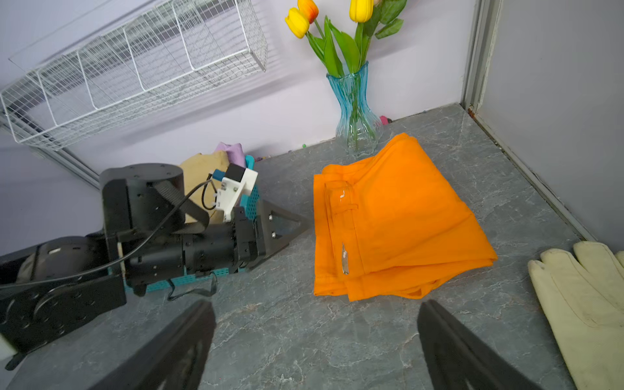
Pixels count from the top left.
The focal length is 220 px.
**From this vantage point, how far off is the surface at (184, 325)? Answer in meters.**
It's about 0.080 m away.

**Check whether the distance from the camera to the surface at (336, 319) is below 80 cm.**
yes

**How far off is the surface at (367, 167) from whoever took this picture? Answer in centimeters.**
Around 48.7 cm.

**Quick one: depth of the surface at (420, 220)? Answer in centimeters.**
I'd estimate 35.5 cm.

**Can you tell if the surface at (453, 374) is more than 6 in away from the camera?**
no

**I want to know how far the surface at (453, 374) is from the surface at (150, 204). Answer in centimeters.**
About 24.0 cm, straight-line.

